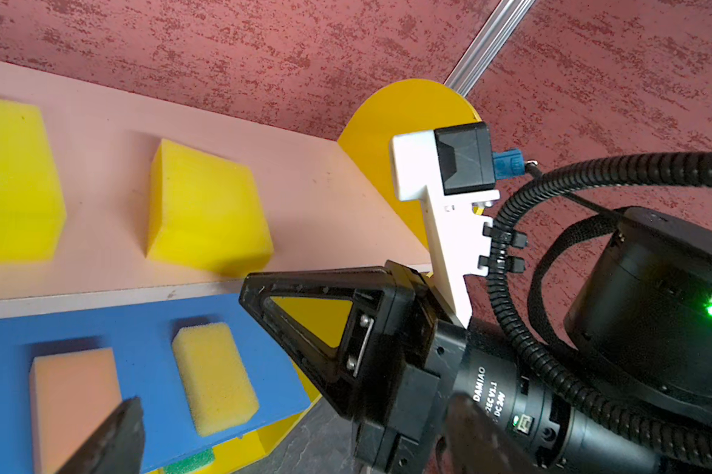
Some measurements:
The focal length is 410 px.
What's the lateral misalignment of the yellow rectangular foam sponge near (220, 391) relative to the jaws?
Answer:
I'd say 0.080 meters left.
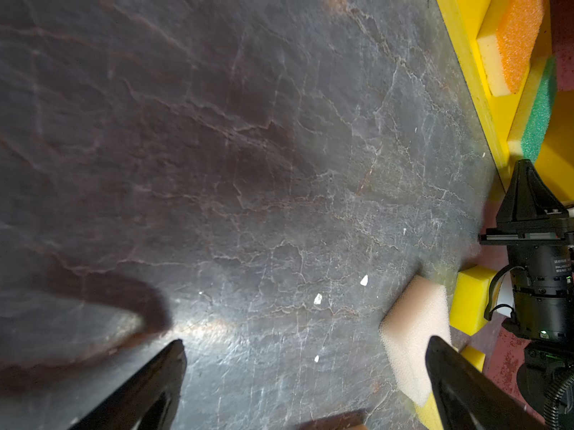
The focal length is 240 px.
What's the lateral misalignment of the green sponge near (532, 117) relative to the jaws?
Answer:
I'd say 0.284 meters right.
